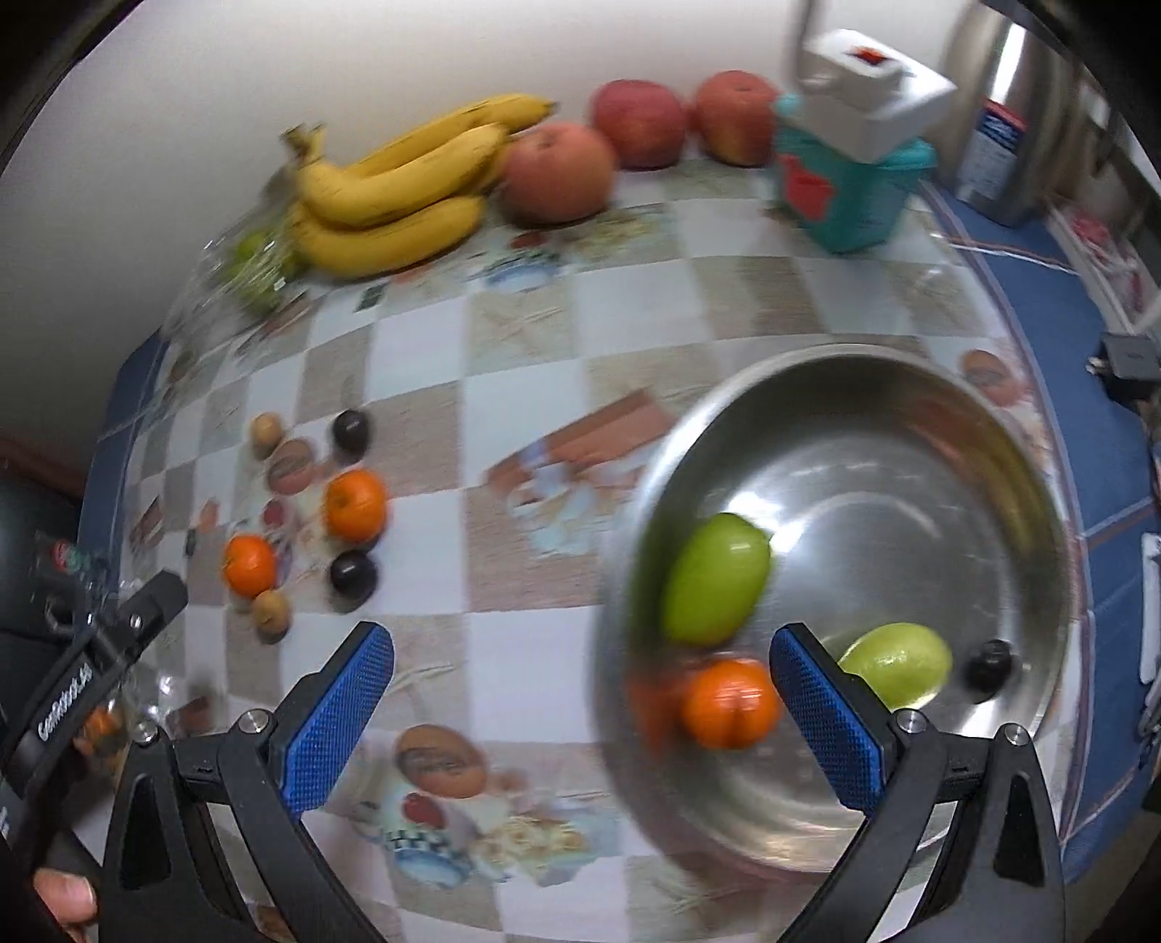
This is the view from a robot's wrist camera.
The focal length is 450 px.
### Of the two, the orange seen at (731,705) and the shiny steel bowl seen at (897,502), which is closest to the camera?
the orange

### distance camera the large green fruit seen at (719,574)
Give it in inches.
6.1 inches

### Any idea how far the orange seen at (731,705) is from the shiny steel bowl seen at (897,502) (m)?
0.126 meters

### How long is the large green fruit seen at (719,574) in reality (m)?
0.051 meters

